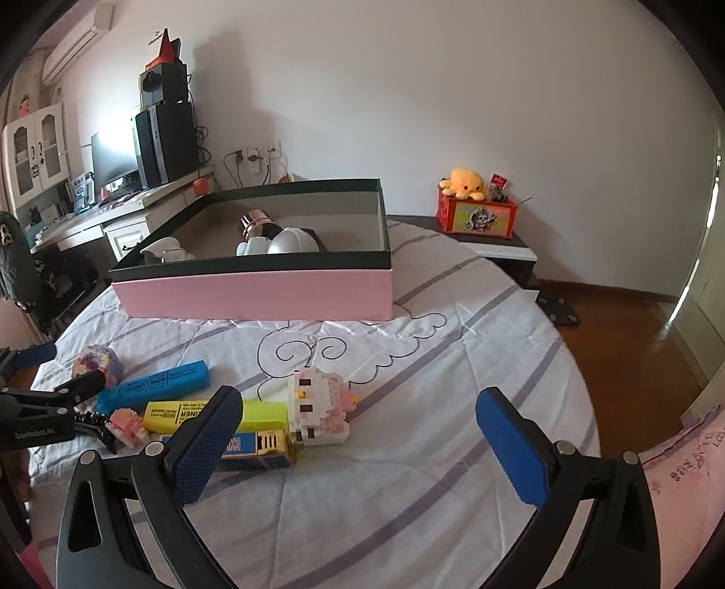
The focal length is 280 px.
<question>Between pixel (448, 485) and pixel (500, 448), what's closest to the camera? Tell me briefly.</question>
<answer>Pretty sure it's pixel (500, 448).</answer>
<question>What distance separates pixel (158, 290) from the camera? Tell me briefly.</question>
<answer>Estimated at 20.6 centimetres.</answer>
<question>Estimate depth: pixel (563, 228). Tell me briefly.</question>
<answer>118.6 centimetres.</answer>
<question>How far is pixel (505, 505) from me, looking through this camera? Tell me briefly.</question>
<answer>Its depth is about 9.8 centimetres.</answer>
